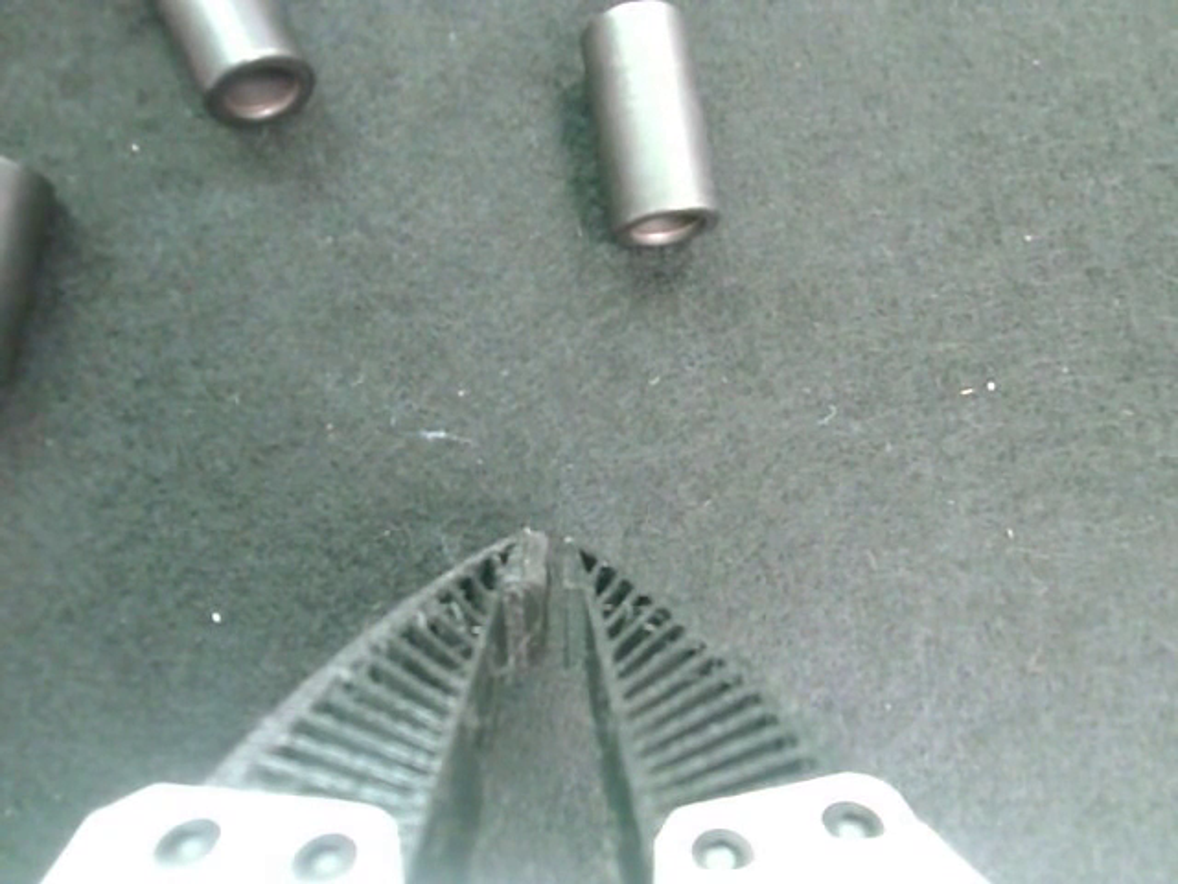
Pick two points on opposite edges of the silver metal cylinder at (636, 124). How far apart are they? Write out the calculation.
Physical span ≈ 1.7 cm
Edge pixels: (598, 131), (702, 113)
Span in the image = √((702 - 598)² + (131 - 113)²) = 106 px
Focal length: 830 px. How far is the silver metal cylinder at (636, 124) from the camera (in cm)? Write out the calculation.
Depth = focal length · physical span / span in the image = 830 · 1.7 / 106 = 13.3 cm
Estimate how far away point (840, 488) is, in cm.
14.4
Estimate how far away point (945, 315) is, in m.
0.147
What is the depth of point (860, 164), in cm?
15.0
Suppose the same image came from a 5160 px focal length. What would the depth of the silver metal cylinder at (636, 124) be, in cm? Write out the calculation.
Depth = focal length · physical span / span in the image = 5160 · 1.7 / 106 = 82.8 cm
